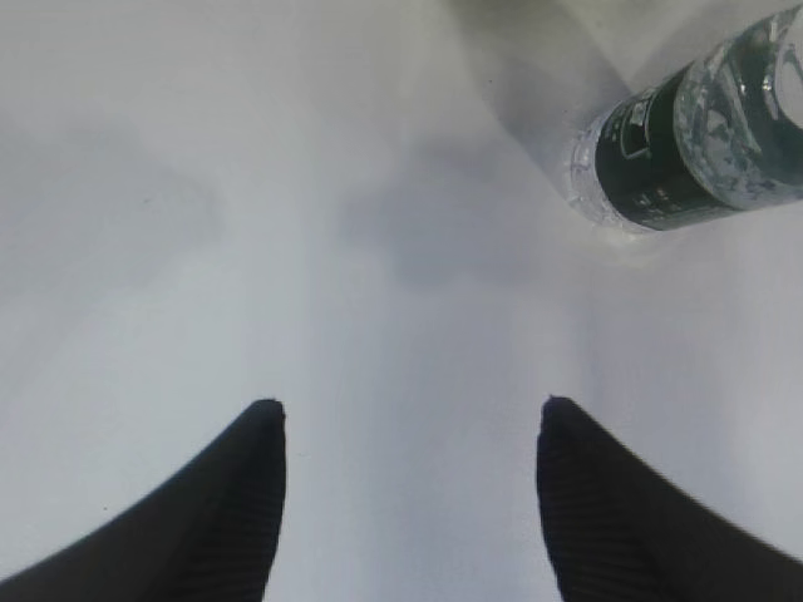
Prompt: In the gripper's own frame, what's the up/down move from the current aim to the bottle at column 704, row 147?
1) 4.3 centimetres down
2) 4.3 centimetres up
Response: 2) 4.3 centimetres up

Prompt: State the lateral offset of the bottle at column 704, row 147 with respect to the gripper tips.
1) 9.0 centimetres right
2) 9.0 centimetres left
Response: 1) 9.0 centimetres right

Prompt: How far is the bottle at column 704, row 147 from where the picture was taken?
1) 19.1 centimetres
2) 11.9 centimetres
3) 30.6 centimetres
4) 7.4 centimetres
Response: 1) 19.1 centimetres

